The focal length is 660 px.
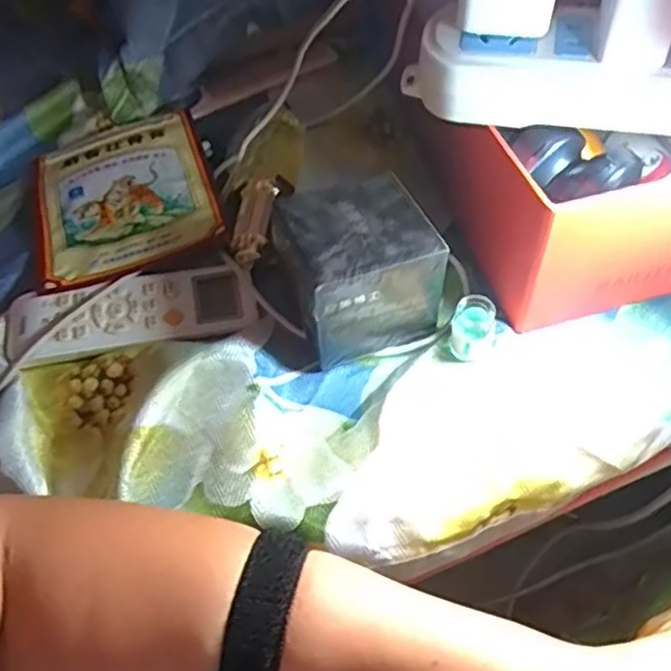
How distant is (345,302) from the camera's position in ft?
1.04

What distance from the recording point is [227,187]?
413 millimetres

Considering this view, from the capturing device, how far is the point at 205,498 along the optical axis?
309 mm

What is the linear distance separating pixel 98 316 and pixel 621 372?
0.923 ft

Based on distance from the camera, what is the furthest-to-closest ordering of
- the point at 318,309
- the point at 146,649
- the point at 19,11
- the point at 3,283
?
the point at 19,11 > the point at 3,283 > the point at 318,309 > the point at 146,649

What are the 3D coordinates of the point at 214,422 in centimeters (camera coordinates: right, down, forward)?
(-5.9, 4.3, 32.5)

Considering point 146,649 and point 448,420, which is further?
point 448,420

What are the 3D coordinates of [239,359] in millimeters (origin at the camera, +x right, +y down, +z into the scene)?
(-48, 12, 332)

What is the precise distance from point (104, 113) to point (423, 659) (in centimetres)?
41.4

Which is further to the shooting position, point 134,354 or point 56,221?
point 56,221

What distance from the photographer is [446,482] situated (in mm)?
323

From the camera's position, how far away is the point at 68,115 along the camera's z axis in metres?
0.48

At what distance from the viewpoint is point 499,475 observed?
12.88 inches

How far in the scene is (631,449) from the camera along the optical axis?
1.096 feet

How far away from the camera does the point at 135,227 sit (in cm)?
40.0

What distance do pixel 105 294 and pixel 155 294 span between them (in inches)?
1.05

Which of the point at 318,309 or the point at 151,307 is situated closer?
the point at 318,309

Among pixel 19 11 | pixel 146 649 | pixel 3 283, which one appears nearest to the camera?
pixel 146 649

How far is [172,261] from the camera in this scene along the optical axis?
0.38 metres

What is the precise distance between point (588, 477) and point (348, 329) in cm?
14.3

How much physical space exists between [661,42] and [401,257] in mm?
136

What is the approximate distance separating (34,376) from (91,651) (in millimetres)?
171

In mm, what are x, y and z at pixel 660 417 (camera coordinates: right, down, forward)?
(166, 42, 337)
